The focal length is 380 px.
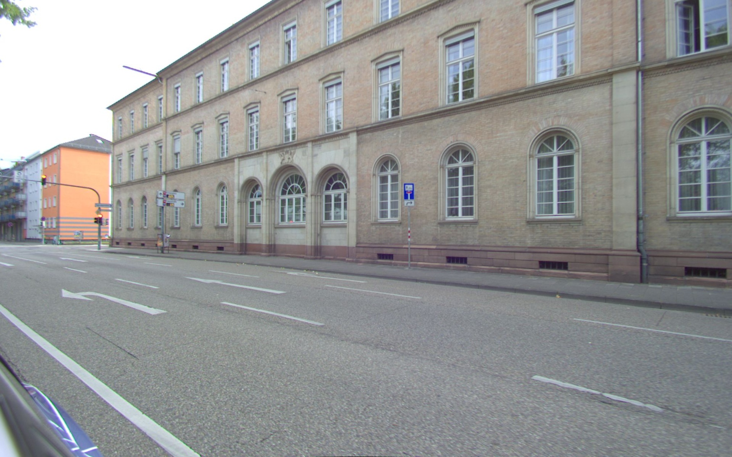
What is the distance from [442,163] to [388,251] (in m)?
4.08

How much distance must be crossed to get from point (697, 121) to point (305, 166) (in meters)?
15.0

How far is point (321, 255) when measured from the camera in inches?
744

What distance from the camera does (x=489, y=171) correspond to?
43.3 ft

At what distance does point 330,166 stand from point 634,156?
11.8 m

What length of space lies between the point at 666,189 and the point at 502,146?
4.68 m

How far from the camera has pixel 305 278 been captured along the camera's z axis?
12280mm

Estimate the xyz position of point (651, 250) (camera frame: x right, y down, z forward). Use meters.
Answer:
(8.09, 0.64, 10.57)

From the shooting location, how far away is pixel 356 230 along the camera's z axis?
1699 cm

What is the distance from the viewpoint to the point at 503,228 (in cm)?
1287

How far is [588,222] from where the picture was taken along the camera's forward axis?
11302 millimetres

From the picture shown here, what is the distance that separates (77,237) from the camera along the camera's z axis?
47.5m

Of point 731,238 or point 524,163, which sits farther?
point 524,163

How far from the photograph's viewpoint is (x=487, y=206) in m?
13.2

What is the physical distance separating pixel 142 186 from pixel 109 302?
29.2 m

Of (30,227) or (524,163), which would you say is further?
(30,227)

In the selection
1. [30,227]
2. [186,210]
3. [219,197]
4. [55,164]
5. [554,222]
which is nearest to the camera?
[554,222]

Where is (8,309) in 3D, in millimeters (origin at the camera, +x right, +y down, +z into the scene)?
(-6844, 1560, 7389)

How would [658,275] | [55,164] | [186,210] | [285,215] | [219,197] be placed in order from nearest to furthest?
[658,275], [285,215], [219,197], [186,210], [55,164]

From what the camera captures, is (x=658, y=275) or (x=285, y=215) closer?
(x=658, y=275)

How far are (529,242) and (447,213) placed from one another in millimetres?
3204

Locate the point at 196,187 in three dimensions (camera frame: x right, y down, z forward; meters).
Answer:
(-11.44, -2.69, 26.55)

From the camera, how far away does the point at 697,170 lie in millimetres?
10256
